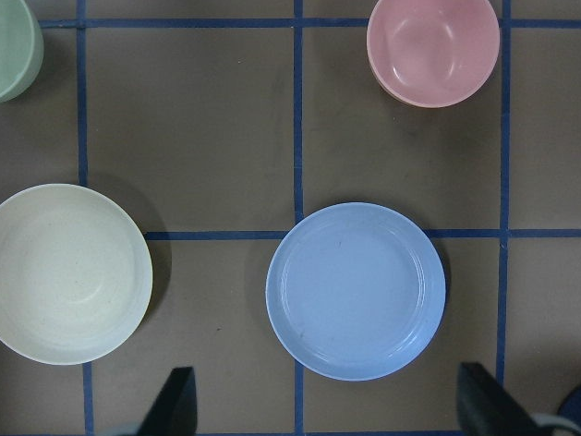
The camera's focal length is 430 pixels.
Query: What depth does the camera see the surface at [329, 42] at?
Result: around 48.5 cm
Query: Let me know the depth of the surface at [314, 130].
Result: around 49.0 cm
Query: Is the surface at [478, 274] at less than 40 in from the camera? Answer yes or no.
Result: yes
